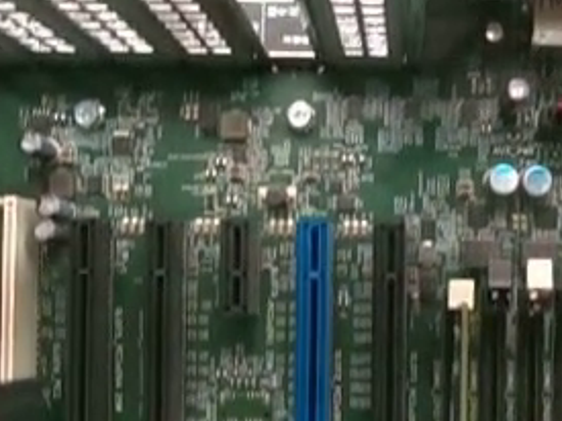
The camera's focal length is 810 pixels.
| the spot at (375,383) observed depth | 0.22 metres |
| camera depth of the spot at (45,178) | 0.24 metres |
| the spot at (1,164) camera range | 0.25 metres |
| the spot at (546,205) observed depth | 0.22 metres |
| true distance the spot at (375,383) to the spot at (495,383) | 0.03 metres |
| measured distance the spot at (546,205) to the spot at (45,178) | 0.14 metres |
